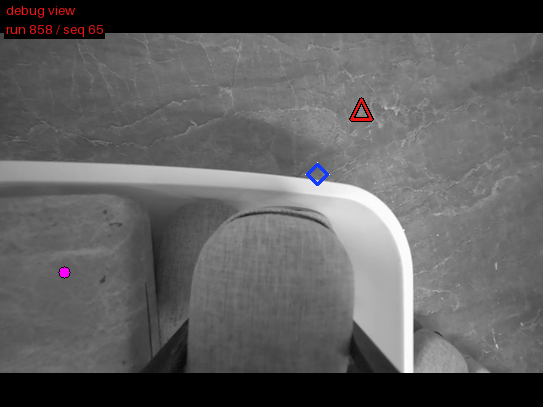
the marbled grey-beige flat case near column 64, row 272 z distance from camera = 7.8 centimeters
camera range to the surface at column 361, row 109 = 20.3 centimeters
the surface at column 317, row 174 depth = 18.8 centimeters
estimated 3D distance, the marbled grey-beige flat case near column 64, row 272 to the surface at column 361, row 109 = 24.3 centimeters
